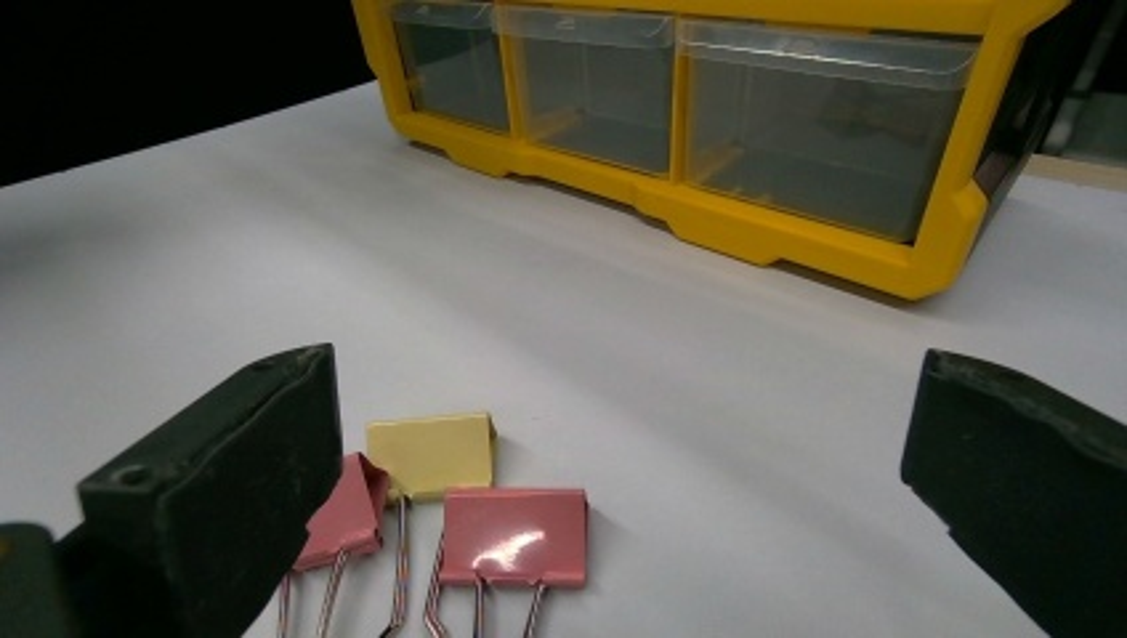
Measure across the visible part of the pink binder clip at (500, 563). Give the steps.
Actual size ≈ 4.2 cm
Edge pixels: (437, 563), (583, 563)
Size in pixels = 583 − 437 = 146 px
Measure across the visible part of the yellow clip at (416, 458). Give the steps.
Actual size ≈ 3.9 cm
Edge pixels: (374, 462), (493, 452)
Size in pixels = √((493 − 374)² + (462 − 452)²) = 119 px
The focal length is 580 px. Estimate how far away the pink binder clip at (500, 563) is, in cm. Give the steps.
Depth = focal length × actual size ÷ size in pixels = 580 × 4.2 ÷ 146 = 16.7 cm
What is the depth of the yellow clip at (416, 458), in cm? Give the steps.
Depth = focal length × actual size ÷ size in pixels = 580 × 3.9 ÷ 119 = 19.0 cm
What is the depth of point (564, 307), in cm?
26.8
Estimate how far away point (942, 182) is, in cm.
21.2
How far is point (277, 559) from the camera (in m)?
0.074
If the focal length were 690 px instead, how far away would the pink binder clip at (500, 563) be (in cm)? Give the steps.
Depth = focal length × actual size ÷ size in pixels = 690 × 4.2 ÷ 146 = 19.8 cm
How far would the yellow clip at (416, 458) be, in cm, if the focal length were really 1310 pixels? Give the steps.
Depth = focal length × actual size ÷ size in pixels = 1310 × 3.9 ÷ 119 = 42.9 cm
